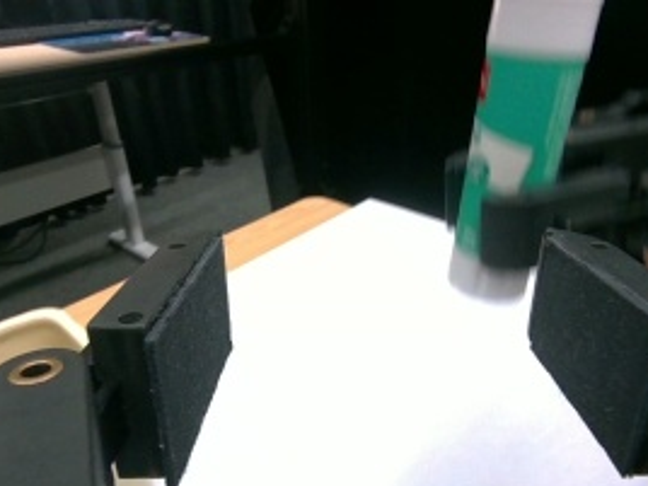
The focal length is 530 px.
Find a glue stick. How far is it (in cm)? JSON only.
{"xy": [540, 30], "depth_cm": 12.5}
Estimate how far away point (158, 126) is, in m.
2.276
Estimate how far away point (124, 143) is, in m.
2.184
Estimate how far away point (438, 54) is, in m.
1.052
